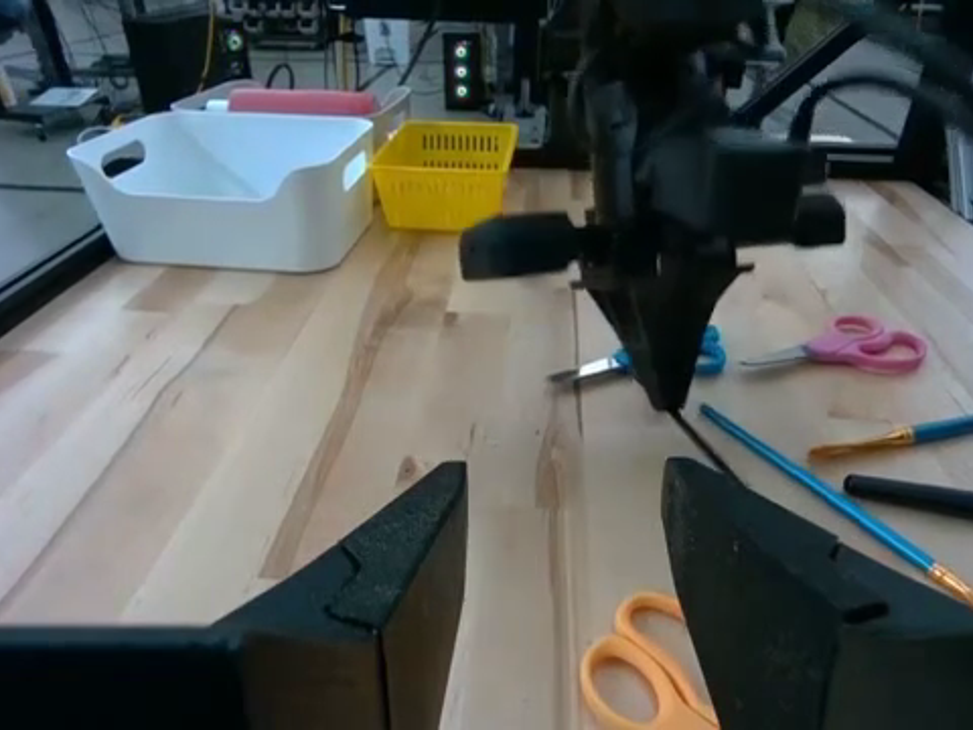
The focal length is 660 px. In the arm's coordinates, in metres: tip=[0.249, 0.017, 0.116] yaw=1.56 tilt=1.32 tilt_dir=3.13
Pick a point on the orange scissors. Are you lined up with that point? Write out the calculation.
Orange scissors: pixel (635, 653)
Going straight down, the gripper lands: below the picture
Offset right in the picture ≈ 0.034 m
Offset up in the picture ≈ 0.055 m
Picture right, in the arm's axes = (cos(yaw), sin(yaw)) = (cos(1.56), sin(1.56)) = (0.011, 1.000)
Picture up, in the arm's axes = (-sin(yaw), cos(yaw)) = (-1.000, 0.011)
Move = offset right × picture right + offset up × picture up = 0.034 × (0.011, 1.000) + 0.055 × (-1.000, 0.011) = (-0.055, 0.035) m
Goal = tip + move = (0.249, 0.017) + (-0.055, 0.035) = (0.194, 0.052) m
Length of the move = √((-0.055)² + 0.035²) = 0.065 m
Lined up (within 0.02 m)? 0.065 ≥ 0.02, so no
